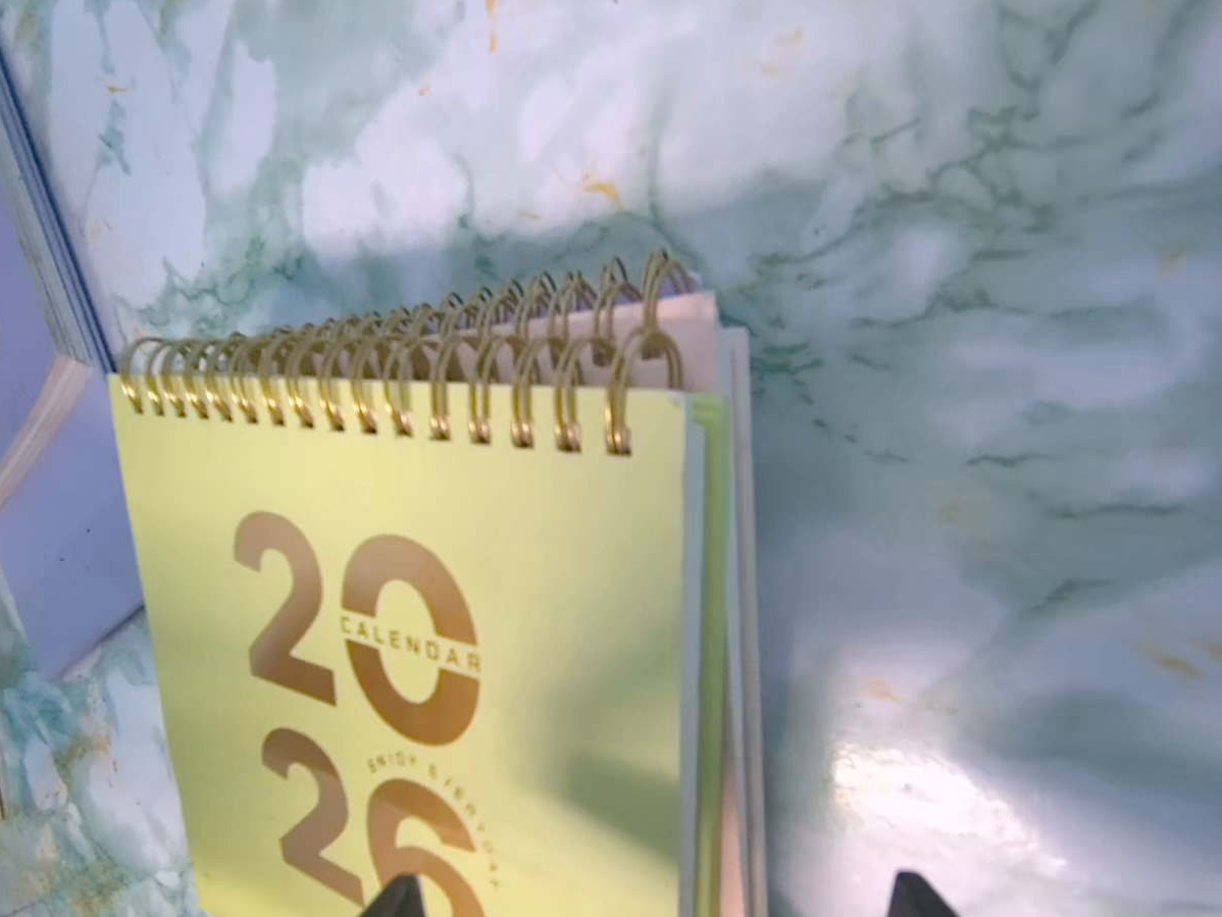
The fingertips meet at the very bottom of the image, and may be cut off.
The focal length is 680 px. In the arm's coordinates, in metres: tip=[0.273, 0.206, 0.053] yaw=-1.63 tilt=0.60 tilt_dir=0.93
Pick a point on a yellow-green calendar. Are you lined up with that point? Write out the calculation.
Yellow-green calendar: at (431, 517)
Spot straight below the gripper: (669, 877)
Error right in the image: about -0.042 m
Error up in the image: about 0.049 m
Image right, in the arm's axes = (cos(yaw), sin(yaw)) = (cos(-1.63), sin(-1.63)) = (-0.059, -0.998)
Image up, in the arm's axes = (-sin(yaw), cos(yaw)) = (0.998, -0.059)
Move = error right * image right + error up * image up = -0.042 * (-0.059, -0.998) + 0.049 * (0.998, -0.059) = (0.051, 0.039) m
Goal = tip + move = (0.273, 0.206) + (0.051, 0.039) = (0.324, 0.245) m
Distance to move = sqrt(0.051^2 + 0.039^2) = 0.064 m
Lined up (within 0.02 m)? 0.064 >= 0.02, so no
